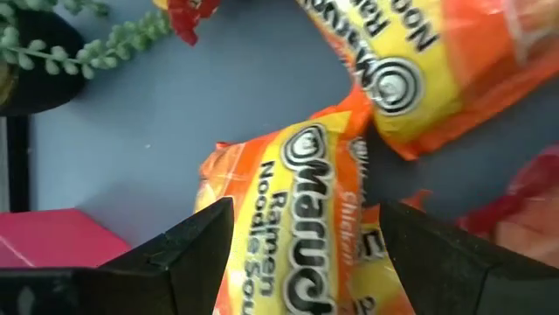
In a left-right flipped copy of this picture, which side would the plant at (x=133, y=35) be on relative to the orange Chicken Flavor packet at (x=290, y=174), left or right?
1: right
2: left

1

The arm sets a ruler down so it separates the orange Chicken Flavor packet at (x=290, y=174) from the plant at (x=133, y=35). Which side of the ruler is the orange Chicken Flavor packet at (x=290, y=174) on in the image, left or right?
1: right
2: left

1

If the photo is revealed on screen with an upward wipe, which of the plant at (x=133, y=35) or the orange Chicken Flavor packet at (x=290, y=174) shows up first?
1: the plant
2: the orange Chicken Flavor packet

2

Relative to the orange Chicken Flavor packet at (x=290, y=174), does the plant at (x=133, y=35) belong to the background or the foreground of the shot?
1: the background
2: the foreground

1

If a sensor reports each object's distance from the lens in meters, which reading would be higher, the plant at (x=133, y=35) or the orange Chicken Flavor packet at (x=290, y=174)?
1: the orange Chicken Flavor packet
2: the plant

2

